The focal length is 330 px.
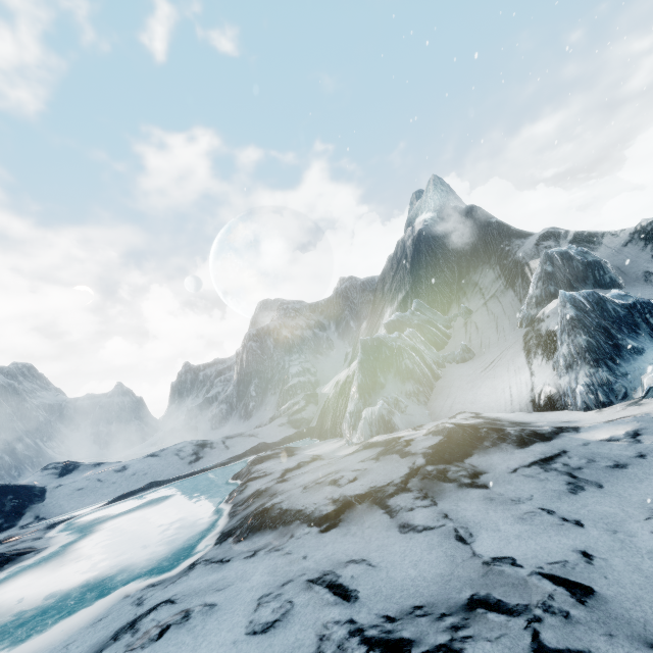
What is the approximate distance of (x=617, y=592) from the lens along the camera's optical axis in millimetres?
4301

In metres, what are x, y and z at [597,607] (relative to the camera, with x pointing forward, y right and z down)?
(4.05, 3.36, 3.49)

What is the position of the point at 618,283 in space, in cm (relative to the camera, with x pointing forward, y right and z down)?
(2338, 2093, -310)

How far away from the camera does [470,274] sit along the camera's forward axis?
39219mm

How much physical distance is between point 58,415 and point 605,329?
340 feet

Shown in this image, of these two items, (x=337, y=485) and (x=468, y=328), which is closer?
(x=337, y=485)

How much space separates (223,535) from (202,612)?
5.37 m

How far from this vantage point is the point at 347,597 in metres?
5.58

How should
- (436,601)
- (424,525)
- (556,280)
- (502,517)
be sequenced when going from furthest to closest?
(556,280) → (424,525) → (502,517) → (436,601)

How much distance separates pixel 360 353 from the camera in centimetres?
2769

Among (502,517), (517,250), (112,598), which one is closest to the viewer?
(502,517)

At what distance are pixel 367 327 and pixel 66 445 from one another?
72.7 m

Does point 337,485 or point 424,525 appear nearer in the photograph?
point 424,525

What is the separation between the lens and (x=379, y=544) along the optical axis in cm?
734

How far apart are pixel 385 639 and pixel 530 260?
36.2 m

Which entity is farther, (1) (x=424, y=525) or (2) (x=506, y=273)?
(2) (x=506, y=273)

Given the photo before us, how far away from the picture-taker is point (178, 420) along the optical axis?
79.5m

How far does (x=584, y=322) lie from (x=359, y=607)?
18.7 m

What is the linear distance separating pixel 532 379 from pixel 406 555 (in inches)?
626

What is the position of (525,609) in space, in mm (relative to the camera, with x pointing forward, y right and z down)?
(4145, 2532, 3594)

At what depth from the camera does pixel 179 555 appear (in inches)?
454

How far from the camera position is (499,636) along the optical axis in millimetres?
3773

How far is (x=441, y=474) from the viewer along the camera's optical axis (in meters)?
9.67
